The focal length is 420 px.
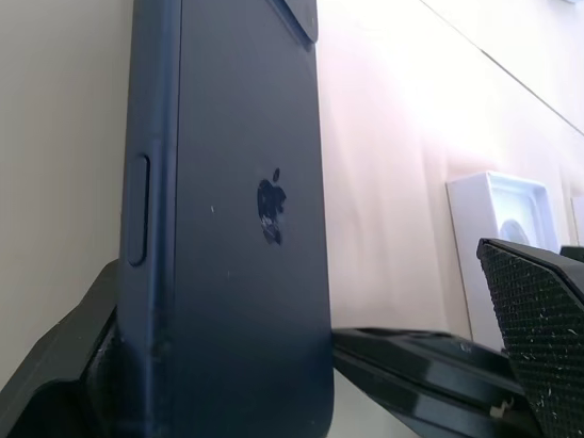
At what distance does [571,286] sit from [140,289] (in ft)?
0.231

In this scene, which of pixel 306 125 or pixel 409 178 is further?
pixel 409 178

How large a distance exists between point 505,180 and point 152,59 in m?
0.215

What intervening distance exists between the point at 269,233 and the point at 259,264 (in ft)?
0.034

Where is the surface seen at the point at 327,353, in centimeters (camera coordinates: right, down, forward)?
(1.0, 3.7, 11.7)

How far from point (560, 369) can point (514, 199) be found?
206 mm

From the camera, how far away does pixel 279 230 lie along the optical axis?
0.349 feet

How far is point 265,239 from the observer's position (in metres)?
0.099

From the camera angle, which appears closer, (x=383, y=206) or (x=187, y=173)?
(x=187, y=173)

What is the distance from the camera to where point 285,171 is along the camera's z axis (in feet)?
0.381

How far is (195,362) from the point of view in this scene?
0.224 feet

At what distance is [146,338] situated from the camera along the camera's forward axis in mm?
63

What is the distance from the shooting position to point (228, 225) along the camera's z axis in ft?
0.273

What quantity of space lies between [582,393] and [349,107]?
0.453 ft

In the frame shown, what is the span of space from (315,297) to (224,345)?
4.6 centimetres

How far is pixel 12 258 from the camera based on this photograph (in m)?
0.087

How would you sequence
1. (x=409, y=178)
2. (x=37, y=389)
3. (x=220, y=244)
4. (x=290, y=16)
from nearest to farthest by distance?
(x=37, y=389)
(x=220, y=244)
(x=290, y=16)
(x=409, y=178)

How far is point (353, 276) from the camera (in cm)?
16.0

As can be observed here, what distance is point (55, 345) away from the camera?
6.4 cm

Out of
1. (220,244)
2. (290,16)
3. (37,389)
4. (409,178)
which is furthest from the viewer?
(409,178)

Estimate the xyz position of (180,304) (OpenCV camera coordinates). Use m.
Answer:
(-0.018, 0.014, 0.067)

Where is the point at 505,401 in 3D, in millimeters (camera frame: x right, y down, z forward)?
(58, 50, 113)
